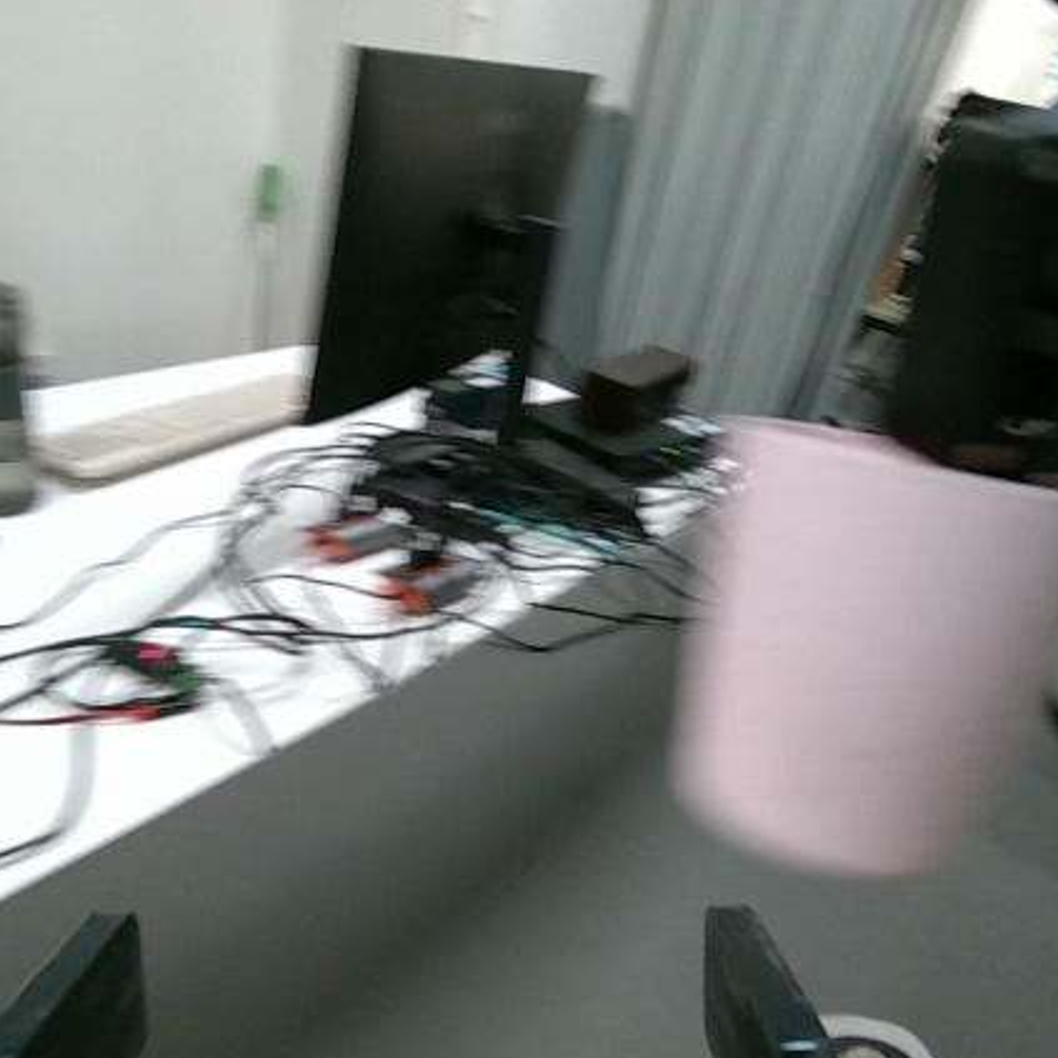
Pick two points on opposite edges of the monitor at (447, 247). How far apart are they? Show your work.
Physical size ≈ 30.7 cm
Opposite edges: (430, 382), (473, 60)
Size in pixels = sqrt((473 - 430)^2 + (382 - 60)^2) = 325 px
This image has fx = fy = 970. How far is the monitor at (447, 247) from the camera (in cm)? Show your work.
Distance = focal length * physical size / size in pixels = 970 * 30.7 / 325 = 91.6 cm
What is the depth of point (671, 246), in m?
2.479
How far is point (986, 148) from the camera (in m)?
0.160
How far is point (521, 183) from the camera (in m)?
1.033
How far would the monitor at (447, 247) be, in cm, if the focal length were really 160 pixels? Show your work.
Distance = focal length * physical size / size in pixels = 160 * 30.7 / 325 = 15.1 cm
